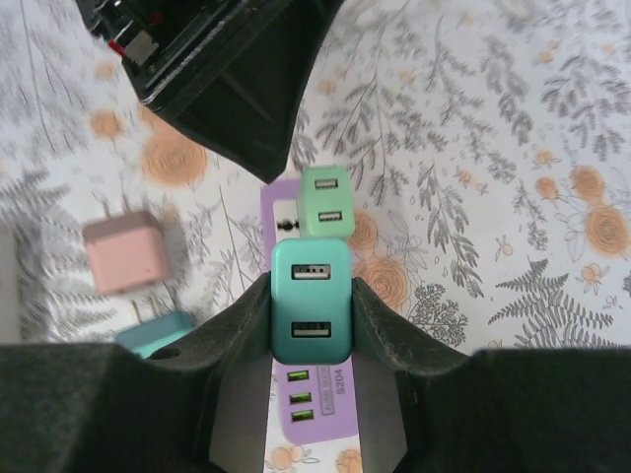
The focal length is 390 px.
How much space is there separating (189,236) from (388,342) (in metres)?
0.213

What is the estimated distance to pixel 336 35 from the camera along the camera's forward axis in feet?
1.060

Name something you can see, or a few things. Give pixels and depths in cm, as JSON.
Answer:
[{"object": "purple strip", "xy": [314, 409], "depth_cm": 22.0}, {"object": "teal plug", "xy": [310, 266], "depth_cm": 12.3}, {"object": "green plug", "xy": [325, 202], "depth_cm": 20.4}]

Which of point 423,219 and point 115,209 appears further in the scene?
point 423,219

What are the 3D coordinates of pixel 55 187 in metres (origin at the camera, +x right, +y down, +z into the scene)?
(-0.180, -0.032, 0.264)

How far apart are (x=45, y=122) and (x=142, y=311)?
15.5cm

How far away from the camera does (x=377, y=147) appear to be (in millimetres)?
302

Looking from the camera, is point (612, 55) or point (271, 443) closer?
point (271, 443)

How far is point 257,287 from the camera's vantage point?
0.127 m

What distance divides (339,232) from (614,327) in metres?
0.241

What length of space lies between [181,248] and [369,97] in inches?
7.36

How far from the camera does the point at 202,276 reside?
261 millimetres

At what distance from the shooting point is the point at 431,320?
10.75 inches

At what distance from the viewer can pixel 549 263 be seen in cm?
29.5

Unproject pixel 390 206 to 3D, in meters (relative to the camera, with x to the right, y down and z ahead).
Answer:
(0.055, -0.021, 0.291)

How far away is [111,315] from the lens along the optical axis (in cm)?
24.8

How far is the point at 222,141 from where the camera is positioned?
0.151 metres

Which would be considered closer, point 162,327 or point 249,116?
point 249,116
